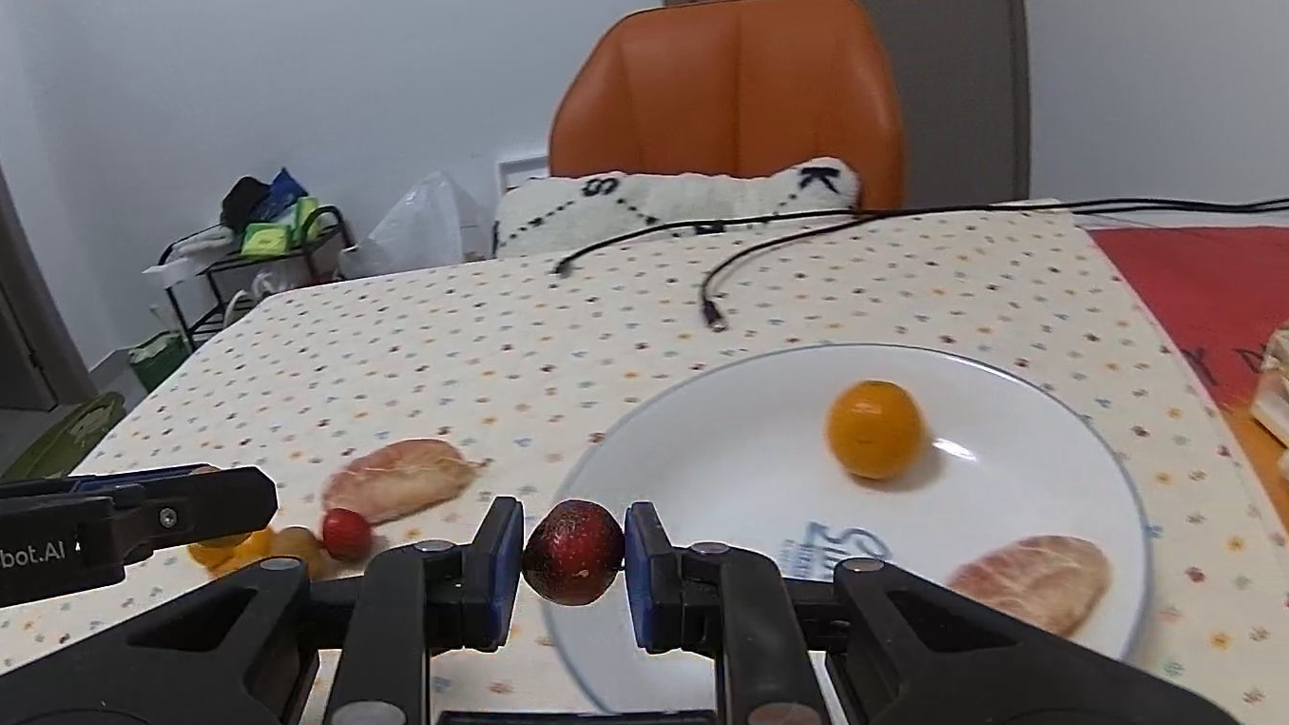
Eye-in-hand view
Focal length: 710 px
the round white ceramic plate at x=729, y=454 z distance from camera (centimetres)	29
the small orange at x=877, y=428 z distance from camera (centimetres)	26
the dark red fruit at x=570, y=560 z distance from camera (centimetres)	12
